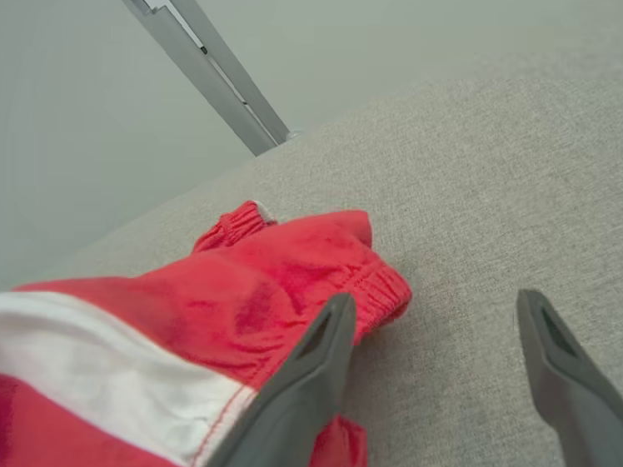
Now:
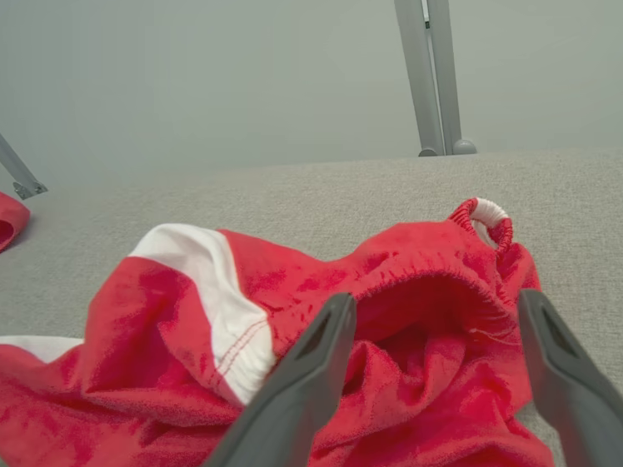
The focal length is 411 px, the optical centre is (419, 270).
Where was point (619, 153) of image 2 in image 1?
[381, 107]
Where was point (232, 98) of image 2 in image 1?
[51, 192]
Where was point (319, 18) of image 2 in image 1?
[88, 80]
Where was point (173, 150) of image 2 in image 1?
[24, 265]
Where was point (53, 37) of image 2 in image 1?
out of view
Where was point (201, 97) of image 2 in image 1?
[20, 204]
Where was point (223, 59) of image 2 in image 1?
[19, 158]
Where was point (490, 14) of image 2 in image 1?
[251, 9]
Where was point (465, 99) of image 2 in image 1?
[274, 99]
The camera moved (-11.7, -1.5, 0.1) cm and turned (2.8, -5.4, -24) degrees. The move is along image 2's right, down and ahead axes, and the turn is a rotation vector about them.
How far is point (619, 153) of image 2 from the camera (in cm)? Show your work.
Match in image 1: (381, 107)
Lens distortion: small
With the camera's turn undone = (381, 107) rotated by (-2.8, 5.4, 24) degrees = (483, 135)
Shift in x = 483 - 619 = -136 px
Pixels from centre = 483 - 419 = 64 px
Depth = (focal length * move right - pixels from centre * move ahead) / shift = (411 * (-11.7) - 64 * 0.1) / (-136) = (-4808.7 - 6.4) / (-136) = -4815.1 / (-136) = 35.4 cm
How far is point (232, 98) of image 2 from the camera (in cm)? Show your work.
Match in image 1: (51, 192)
Lens distortion: too large to triangulate
Estimated depth ~ 71.7 cm
